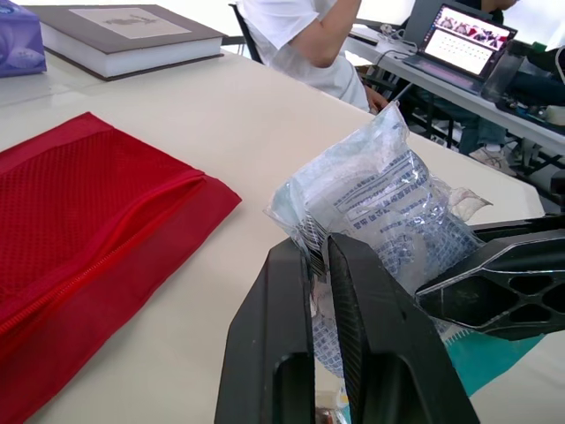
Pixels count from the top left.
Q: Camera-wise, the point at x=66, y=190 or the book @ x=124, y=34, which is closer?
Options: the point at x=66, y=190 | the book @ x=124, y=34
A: the point at x=66, y=190
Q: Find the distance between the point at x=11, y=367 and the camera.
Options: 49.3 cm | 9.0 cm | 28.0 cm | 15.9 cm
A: 15.9 cm
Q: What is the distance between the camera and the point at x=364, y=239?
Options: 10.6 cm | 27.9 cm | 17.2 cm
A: 10.6 cm
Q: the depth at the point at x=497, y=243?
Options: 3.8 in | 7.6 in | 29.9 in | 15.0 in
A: 3.8 in
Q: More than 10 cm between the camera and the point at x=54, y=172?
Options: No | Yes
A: Yes
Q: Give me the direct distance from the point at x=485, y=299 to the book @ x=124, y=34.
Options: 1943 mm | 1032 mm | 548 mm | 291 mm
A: 548 mm
